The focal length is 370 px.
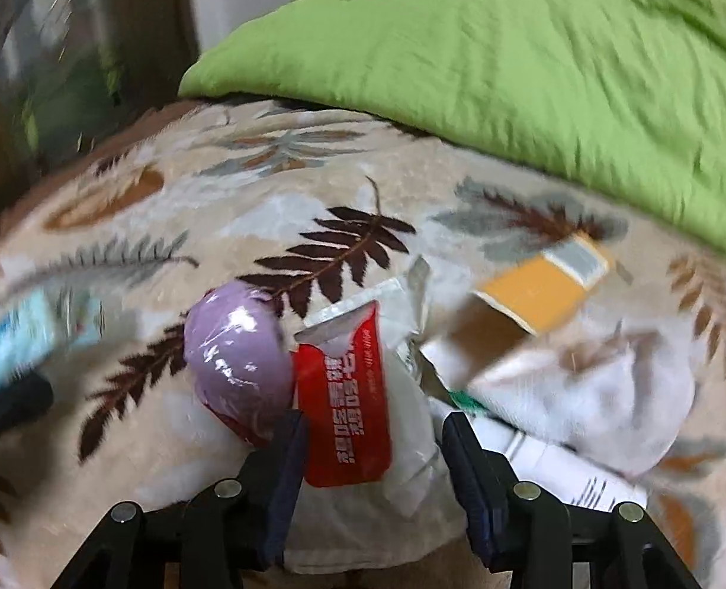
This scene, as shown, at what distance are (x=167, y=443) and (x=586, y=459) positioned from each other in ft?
0.557

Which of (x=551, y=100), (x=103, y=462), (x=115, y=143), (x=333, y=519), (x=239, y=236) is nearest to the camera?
(x=333, y=519)

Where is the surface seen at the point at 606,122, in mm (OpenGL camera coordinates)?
(247, 186, -283)

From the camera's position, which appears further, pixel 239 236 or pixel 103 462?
pixel 239 236

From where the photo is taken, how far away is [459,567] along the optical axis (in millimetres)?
98

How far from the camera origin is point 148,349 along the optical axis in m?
0.167

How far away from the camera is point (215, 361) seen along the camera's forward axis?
5.15 inches

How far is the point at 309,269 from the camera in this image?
207 mm

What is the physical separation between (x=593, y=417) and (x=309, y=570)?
11.1cm

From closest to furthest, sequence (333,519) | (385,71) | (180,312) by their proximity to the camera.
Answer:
(333,519) < (180,312) < (385,71)

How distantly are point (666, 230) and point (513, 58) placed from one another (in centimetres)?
23.4

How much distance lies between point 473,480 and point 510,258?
172 mm

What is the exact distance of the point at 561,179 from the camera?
0.307 meters

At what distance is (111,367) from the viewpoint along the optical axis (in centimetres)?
15.8

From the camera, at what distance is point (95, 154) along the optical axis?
43.2cm

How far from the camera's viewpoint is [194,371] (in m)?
0.132

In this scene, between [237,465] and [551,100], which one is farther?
[551,100]

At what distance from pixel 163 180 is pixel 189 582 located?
1.160 feet

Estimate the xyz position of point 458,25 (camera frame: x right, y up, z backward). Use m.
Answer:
(0.104, 0.310, -0.320)

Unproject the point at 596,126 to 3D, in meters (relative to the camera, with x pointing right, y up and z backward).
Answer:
(0.230, 0.175, -0.280)

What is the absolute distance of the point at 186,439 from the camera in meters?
0.135

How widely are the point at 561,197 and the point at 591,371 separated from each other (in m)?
0.233

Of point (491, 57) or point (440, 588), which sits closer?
point (440, 588)
